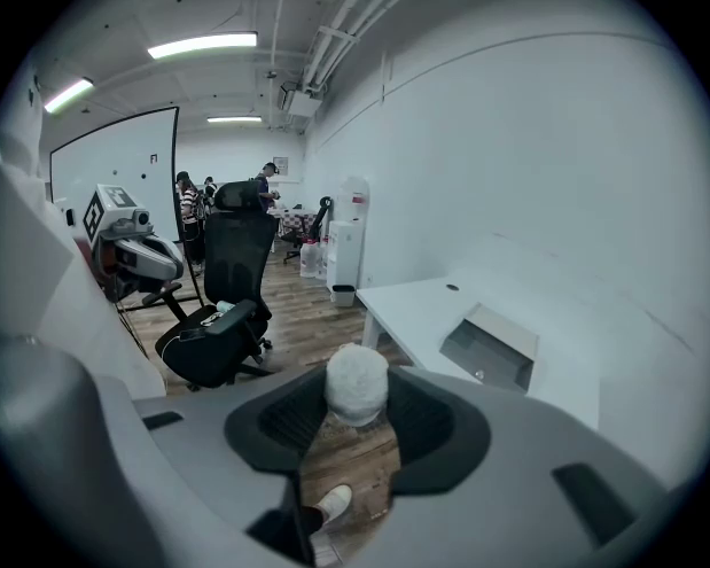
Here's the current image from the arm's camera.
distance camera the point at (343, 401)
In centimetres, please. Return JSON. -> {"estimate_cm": 8.6}
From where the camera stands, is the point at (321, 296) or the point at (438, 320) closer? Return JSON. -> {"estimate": "point at (438, 320)"}
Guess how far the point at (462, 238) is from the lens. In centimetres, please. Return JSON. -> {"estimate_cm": 79.9}
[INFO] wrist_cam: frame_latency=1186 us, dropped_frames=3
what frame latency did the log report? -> 1186 us
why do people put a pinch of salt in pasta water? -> To season the pasta.
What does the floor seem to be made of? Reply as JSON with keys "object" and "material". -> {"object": "floor", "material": "wood or wood-look planks"}
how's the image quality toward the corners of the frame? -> The corners go dark from heavy fisheye vignetting.
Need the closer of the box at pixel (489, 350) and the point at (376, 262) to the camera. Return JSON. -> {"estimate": "box at pixel (489, 350)"}
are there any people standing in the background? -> Yes, there are a few.
